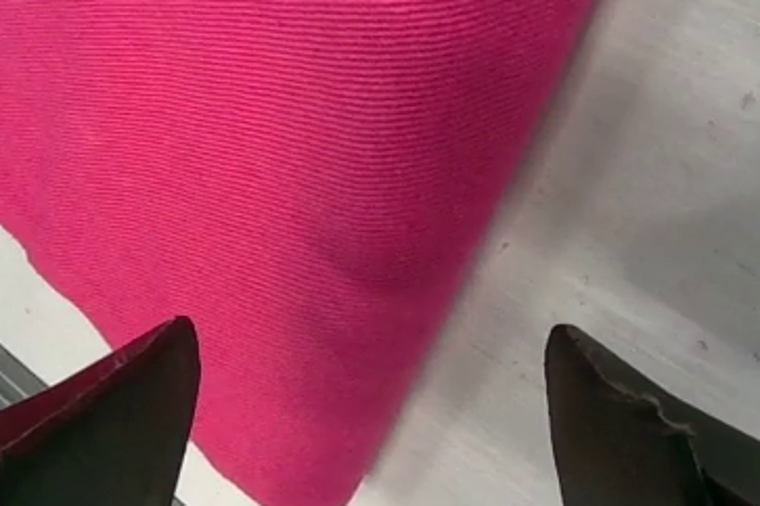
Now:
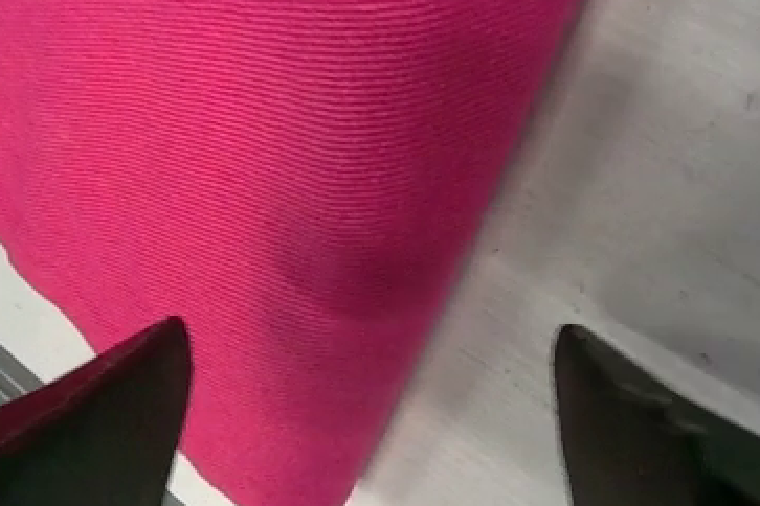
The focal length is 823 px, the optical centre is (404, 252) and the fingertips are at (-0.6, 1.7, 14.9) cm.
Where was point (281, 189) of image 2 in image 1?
[307, 182]
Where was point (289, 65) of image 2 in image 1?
[322, 65]
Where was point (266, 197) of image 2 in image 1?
[292, 191]
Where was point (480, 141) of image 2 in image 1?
[498, 136]
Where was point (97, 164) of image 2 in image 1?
[122, 164]
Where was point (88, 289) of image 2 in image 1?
[108, 286]
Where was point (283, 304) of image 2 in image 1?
[304, 293]
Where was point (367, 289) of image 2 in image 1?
[388, 277]
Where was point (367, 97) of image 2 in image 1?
[396, 92]
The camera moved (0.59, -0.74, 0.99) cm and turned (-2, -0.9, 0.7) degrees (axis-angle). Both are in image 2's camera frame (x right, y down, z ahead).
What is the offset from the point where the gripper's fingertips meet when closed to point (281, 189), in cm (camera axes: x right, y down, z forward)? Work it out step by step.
Same point in image 1: (307, 182)
Lens distortion: small
Corrected for the turn = (307, 182) rotated by (2, 0.9, -0.7) degrees = (319, 154)
Parallax in x = 319 - 281 = 38 px
Pixels from centre = 319 - 404 = -85 px
Depth = (focal length * move right - pixels from centre * move ahead) / parallax = (823 * 0.59 - (-85) * 0.99) / 38 = (485.57 - (-84.15)) / 38 = 569.72 / 38 = 15.0 cm
Right of the camera = (x - centre x) * depth / focal length = (281 - 404) * 15.0 / 823 = -2.2 cm
Down from the camera = (y - centre y) * depth / focal length = (189 - 252) * 15.0 / 823 = -1.1 cm
From the fingertips = (right, down, depth) - fingertips = (-2.2, -1.1, 15.0) - (-0.6, 1.7, 14.9) = (-1.6, -2.8, 0.1) cm
Is that point where the fingertips would close? no
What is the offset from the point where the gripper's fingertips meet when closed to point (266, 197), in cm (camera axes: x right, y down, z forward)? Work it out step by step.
Same point in image 1: (292, 191)
Lens distortion: small
Corrected for the turn = (292, 191) rotated by (2, 0.9, -0.7) degrees = (304, 163)
Parallax in x = 304 - 266 = 38 px
Pixels from centre = 304 - 404 = -100 px
Depth = (focal length * move right - pixels from centre * move ahead) / parallax = (823 * 0.59 - (-100) * 0.99) / 38 = (485.57 - (-99)) / 38 = 584.57 / 38 = 15.4 cm
Right of the camera = (x - centre x) * depth / focal length = (266 - 404) * 15.4 / 823 = -2.6 cm
Down from the camera = (y - centre y) * depth / focal length = (197 - 252) * 15.4 / 823 = -1.0 cm
From the fingertips = (right, down, depth) - fingertips = (-2.6, -1.0, 15.4) - (-0.6, 1.7, 14.9) = (-2.0, -2.7, 0.5) cm
Is that point where the fingertips would close? no
